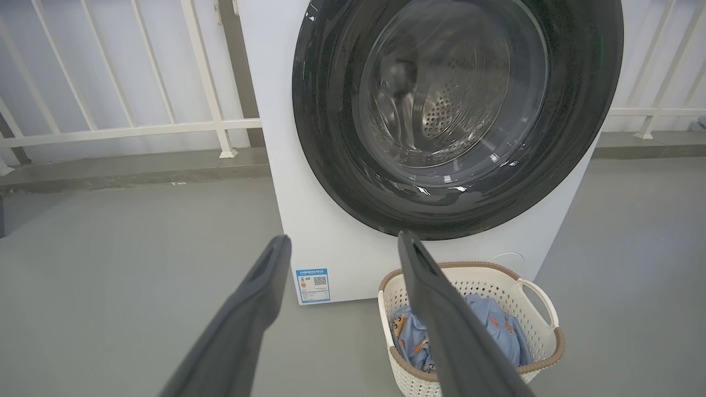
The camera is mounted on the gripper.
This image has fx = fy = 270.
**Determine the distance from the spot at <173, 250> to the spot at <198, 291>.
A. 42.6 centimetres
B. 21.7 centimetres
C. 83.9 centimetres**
B.

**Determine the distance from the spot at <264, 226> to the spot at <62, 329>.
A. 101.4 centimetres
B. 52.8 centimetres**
B.

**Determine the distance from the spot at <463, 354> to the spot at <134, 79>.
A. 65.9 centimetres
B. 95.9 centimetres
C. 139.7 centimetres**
C.

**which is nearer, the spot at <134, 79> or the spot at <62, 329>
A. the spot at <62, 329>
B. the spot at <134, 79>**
A.

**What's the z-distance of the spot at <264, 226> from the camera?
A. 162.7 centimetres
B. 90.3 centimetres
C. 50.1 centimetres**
B.

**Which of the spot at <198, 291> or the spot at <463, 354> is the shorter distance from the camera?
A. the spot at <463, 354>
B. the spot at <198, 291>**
A.

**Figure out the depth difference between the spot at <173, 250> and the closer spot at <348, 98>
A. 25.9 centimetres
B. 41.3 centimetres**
B.

